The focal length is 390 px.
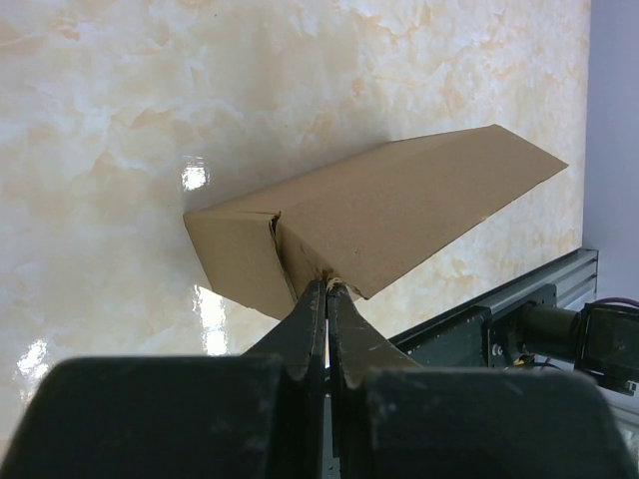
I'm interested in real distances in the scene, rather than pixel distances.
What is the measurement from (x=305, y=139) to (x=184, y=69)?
0.087 metres

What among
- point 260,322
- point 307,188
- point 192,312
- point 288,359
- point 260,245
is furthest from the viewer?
point 260,322

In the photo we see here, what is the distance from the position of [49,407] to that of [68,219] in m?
0.180

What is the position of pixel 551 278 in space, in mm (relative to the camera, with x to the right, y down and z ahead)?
(331, 57, 564)

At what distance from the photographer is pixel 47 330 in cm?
17.9

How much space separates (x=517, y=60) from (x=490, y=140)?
300mm

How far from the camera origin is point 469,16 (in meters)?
0.381

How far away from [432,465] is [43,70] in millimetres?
215

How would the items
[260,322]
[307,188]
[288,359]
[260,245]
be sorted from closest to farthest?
[288,359] → [260,245] → [307,188] → [260,322]

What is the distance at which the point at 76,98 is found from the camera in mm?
179

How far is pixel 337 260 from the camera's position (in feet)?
0.447

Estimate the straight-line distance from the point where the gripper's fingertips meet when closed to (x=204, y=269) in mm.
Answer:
104

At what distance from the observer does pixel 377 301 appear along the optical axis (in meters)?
0.327

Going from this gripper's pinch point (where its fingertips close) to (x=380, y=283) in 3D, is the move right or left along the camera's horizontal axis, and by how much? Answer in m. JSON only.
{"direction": "right", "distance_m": 0.018}

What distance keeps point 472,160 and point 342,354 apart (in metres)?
0.160

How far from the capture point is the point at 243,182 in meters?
0.238

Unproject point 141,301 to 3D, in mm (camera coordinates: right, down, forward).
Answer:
(-97, 33, 205)

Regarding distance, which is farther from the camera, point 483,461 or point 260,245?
point 260,245

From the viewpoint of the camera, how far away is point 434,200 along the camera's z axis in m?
0.172

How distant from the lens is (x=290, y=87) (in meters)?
0.254

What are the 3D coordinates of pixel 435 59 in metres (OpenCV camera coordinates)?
(0.101, -0.164, 0.351)

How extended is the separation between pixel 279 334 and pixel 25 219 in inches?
5.83

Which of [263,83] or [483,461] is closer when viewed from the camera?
[483,461]

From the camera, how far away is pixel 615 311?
40.5 centimetres

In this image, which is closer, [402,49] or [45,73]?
[45,73]

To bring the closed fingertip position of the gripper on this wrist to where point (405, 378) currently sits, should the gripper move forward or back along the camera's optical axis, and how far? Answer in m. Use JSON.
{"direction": "back", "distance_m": 0.116}

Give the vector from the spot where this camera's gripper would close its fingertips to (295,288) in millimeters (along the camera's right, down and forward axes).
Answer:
(-13, 1, 11)
